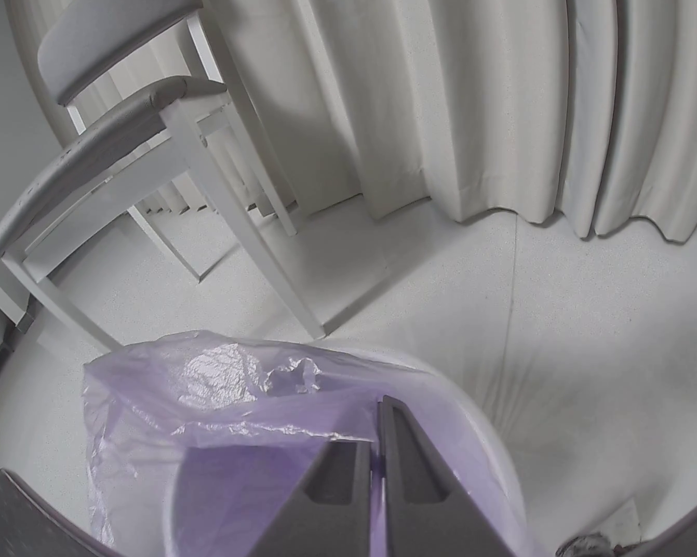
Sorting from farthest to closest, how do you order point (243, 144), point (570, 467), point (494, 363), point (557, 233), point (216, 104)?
point (243, 144)
point (557, 233)
point (216, 104)
point (494, 363)
point (570, 467)

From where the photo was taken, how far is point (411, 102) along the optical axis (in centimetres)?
49.5

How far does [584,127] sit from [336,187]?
613 millimetres

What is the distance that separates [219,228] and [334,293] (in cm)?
65.7

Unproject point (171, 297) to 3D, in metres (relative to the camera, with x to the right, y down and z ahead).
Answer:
(-0.552, 0.063, 0.761)

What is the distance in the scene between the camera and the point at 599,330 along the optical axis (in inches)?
12.38

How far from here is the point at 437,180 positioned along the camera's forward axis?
21.75 inches

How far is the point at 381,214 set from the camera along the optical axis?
0.67 m

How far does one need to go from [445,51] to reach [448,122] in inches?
4.87

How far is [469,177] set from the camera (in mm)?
486

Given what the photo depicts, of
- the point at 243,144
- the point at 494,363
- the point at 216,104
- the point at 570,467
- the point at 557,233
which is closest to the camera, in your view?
the point at 570,467

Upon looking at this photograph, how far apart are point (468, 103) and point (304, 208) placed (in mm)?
531

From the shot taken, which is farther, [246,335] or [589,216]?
[246,335]

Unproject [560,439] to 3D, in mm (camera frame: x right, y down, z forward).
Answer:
(266, 213, 254)

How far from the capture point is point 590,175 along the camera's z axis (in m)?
0.32

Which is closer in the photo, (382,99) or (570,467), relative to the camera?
(570,467)

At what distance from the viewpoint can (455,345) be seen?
0.40 meters

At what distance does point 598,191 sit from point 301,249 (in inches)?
26.35

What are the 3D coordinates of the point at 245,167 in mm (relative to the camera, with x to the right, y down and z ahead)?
(-326, -339, 774)

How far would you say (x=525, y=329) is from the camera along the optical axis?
0.37 metres

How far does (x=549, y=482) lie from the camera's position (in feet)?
0.75

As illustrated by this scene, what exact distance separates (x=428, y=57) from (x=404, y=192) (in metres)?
0.34
